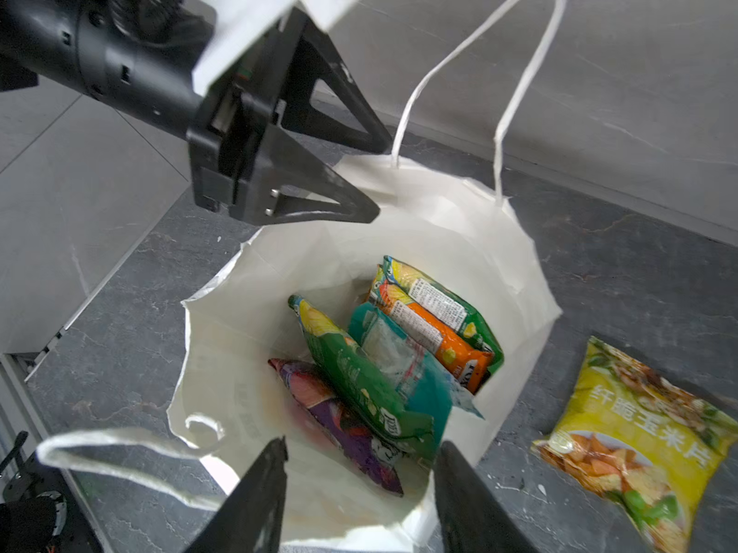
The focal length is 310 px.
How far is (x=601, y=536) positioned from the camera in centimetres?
30.3

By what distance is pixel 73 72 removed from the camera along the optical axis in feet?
0.449

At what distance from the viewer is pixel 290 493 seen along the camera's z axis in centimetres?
15.9

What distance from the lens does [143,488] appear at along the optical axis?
0.402 meters

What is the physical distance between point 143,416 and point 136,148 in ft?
1.504

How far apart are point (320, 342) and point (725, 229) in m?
0.494

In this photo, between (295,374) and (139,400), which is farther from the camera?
(139,400)

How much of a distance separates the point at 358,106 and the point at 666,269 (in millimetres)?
418

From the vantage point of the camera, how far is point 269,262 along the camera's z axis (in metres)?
0.242

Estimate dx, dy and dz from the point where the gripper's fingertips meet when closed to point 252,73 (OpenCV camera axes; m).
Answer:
(-0.052, -0.140, 0.051)

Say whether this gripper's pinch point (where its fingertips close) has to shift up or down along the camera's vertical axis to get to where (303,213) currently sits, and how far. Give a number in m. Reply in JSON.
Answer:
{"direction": "up", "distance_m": 0.087}

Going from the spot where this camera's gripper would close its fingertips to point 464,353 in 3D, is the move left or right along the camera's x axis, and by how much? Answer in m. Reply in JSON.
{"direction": "right", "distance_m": 0.091}

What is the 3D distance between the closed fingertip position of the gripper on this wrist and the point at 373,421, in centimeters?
17.0

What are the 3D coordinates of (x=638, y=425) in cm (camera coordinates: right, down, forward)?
(24.9, 12.9, 29.4)

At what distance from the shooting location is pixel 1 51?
5.19 inches

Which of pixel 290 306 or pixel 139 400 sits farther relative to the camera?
pixel 139 400

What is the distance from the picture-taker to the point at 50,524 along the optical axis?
383 mm

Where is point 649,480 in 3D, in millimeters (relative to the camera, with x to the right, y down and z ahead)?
(243, 166, 276)

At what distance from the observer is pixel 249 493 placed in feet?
0.224

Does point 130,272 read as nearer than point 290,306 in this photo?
No

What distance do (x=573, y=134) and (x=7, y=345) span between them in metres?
0.981

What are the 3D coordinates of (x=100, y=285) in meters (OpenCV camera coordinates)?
(-0.503, 0.016, 0.565)

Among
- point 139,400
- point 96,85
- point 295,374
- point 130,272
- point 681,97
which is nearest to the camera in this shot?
point 96,85

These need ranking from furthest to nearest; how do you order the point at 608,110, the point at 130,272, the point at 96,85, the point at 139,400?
the point at 130,272 → the point at 139,400 → the point at 608,110 → the point at 96,85

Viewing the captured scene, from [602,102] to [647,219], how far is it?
152mm

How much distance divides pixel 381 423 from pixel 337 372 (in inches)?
2.06

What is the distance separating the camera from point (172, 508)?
38.7cm
